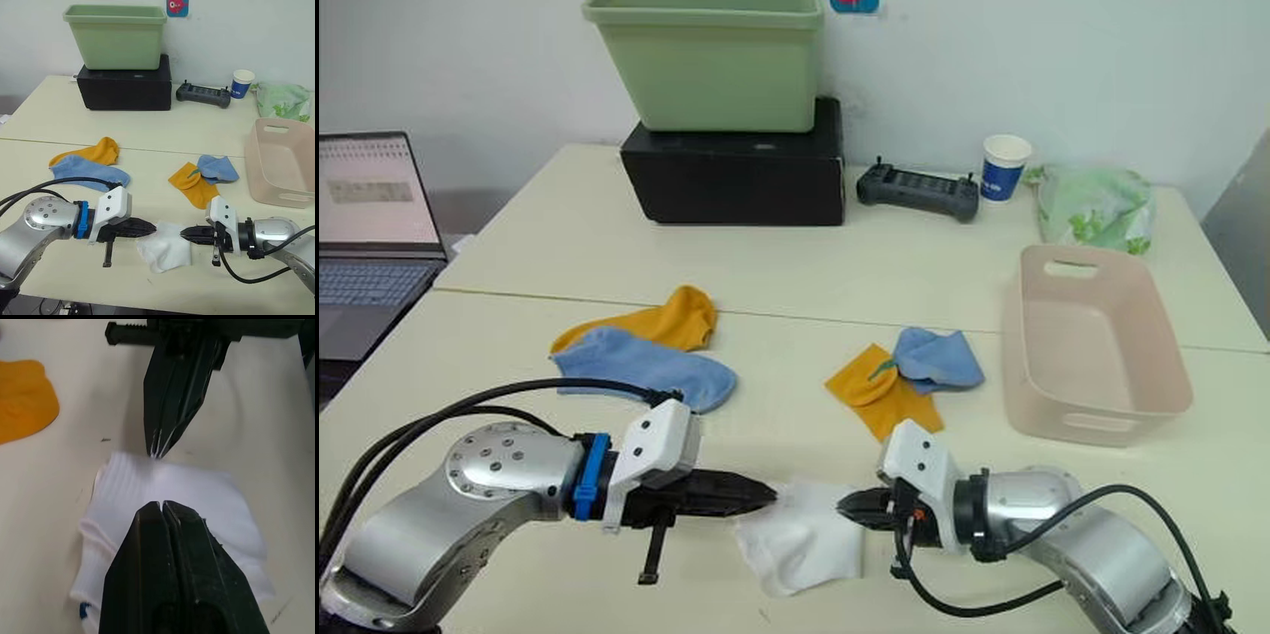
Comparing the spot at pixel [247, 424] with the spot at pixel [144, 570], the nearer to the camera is the spot at pixel [144, 570].
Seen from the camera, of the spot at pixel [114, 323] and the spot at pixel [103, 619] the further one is the spot at pixel [114, 323].
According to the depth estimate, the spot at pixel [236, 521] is 16.0 centimetres from the camera.
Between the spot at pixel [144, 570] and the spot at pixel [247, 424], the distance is 20.3 centimetres.
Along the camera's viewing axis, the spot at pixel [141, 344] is 18.2 centimetres out.
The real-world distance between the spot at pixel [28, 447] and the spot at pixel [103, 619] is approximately 16.8 centimetres.
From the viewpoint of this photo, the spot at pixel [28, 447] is 19.9 centimetres away.
